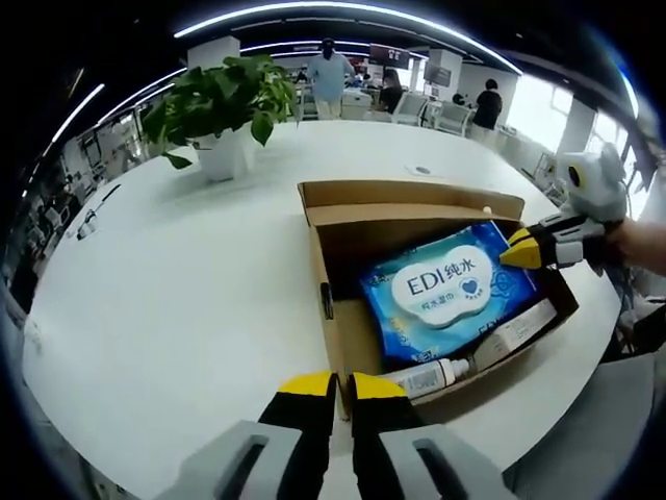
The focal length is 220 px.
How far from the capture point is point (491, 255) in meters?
0.195

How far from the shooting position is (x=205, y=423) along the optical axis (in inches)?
5.65

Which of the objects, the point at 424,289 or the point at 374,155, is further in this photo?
the point at 374,155

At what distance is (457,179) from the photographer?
19.44 inches

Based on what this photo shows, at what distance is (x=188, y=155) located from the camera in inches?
22.67

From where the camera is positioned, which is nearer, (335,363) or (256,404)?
(335,363)

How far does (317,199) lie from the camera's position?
319mm

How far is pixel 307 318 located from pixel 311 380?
0.464 ft

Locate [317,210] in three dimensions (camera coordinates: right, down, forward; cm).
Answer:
(-3.5, -8.3, 29.5)

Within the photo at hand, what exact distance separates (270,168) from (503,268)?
504 mm

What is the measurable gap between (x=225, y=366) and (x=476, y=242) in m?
0.298

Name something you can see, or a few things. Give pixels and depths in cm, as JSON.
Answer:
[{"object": "small bottle", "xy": [432, 377], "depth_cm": 16.3}, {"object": "slim carton", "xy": [515, 335], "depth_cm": 15.1}, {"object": "shoe box", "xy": [416, 224], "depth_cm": 20.8}, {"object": "white bench", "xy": [187, 281], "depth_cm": 24.7}, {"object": "blue wipes pack", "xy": [447, 297], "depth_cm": 18.6}]

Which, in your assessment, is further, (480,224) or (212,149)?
(212,149)

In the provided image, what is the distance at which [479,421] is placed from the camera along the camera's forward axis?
0.155 m

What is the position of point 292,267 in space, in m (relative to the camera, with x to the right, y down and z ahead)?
(-0.064, -0.004, 0.273)

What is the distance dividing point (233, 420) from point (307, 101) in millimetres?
3061

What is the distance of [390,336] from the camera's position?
18.3 cm

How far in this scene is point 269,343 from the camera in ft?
0.683
